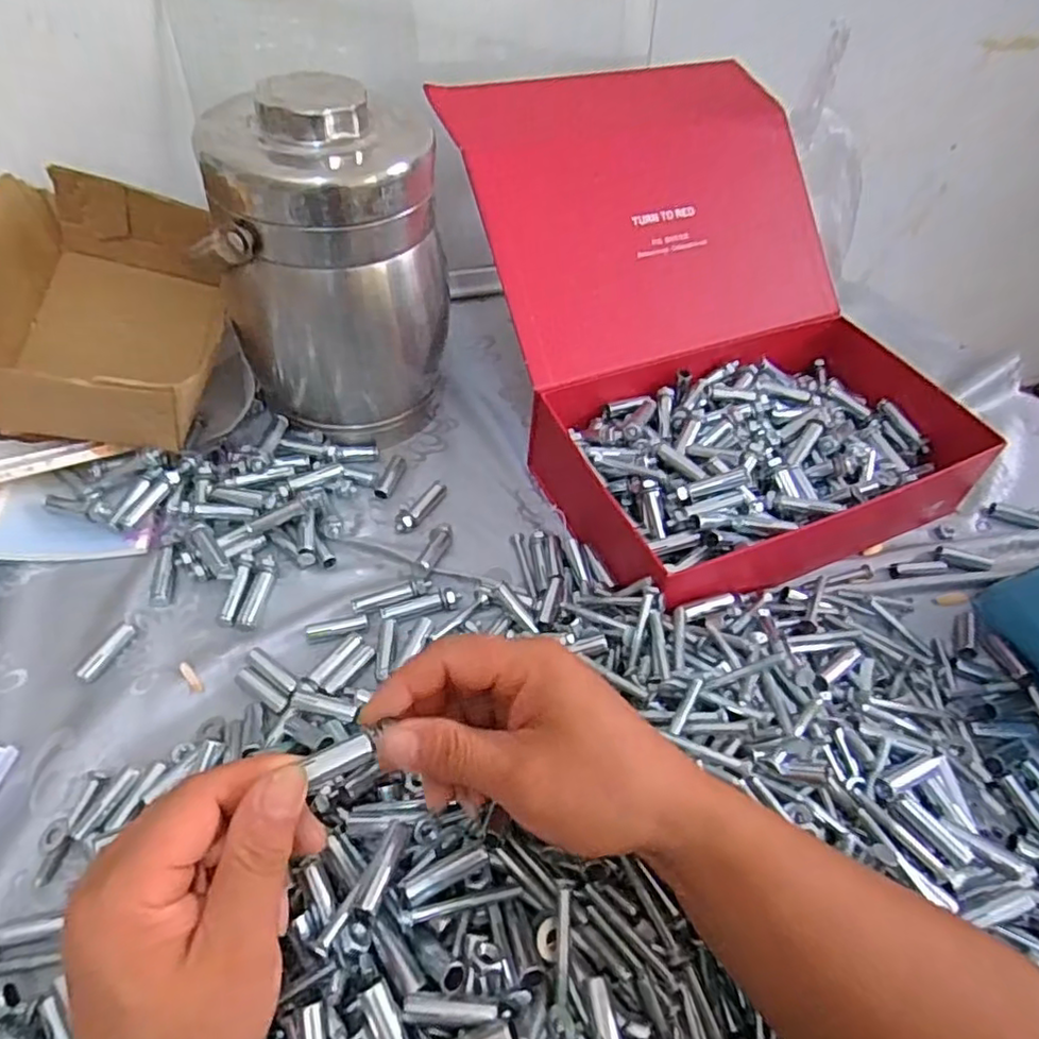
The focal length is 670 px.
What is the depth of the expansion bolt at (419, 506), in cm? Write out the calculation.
Edge pixels: (444, 484), (397, 531)
Real span ≈ 5.1 cm
Apparent span = √((444 − 397)² + (531 − 484)²) = 66 px
Depth = focal length × real span / apparent span = 670 × 5.1 / 66 = 51.8 cm
